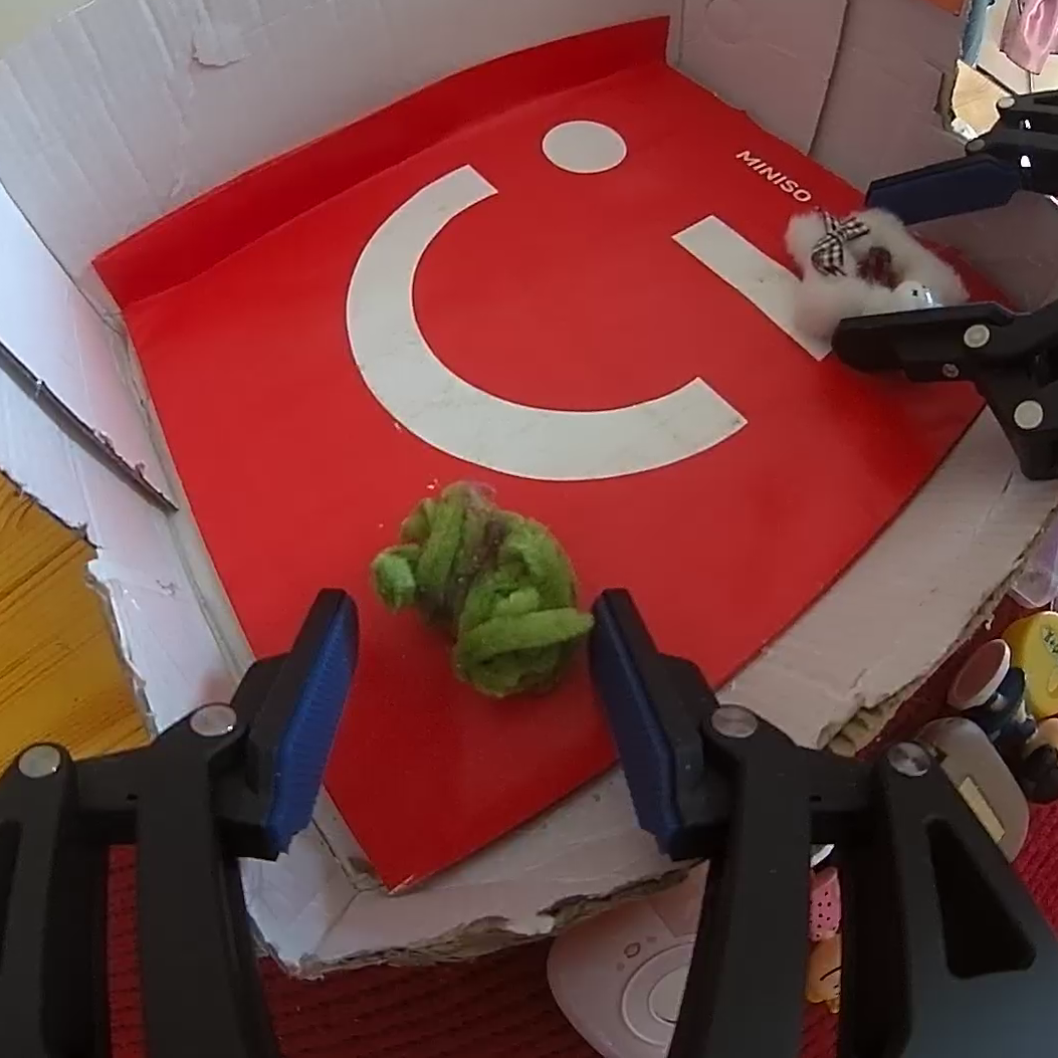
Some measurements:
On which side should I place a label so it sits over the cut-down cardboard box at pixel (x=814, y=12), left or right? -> right
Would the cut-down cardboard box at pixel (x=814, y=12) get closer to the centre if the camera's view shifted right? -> yes
